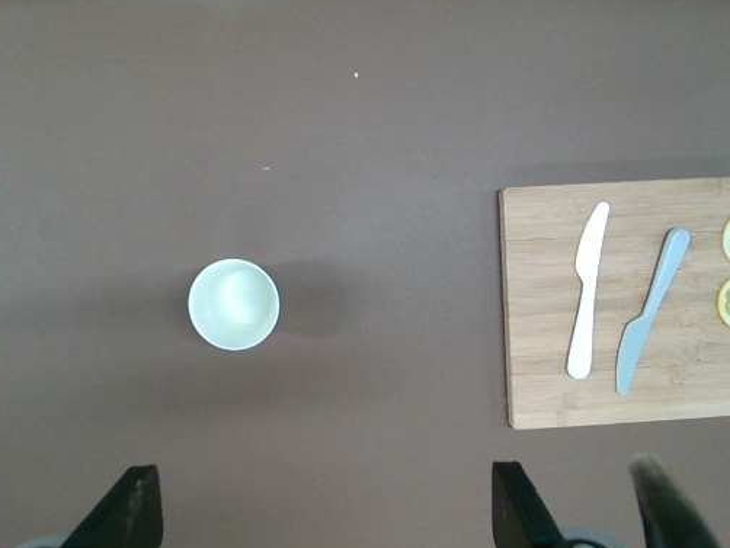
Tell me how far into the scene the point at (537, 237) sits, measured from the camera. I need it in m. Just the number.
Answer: 0.545
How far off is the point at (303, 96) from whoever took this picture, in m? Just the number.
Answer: 0.547
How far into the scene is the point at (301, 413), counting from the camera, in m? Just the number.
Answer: 0.558
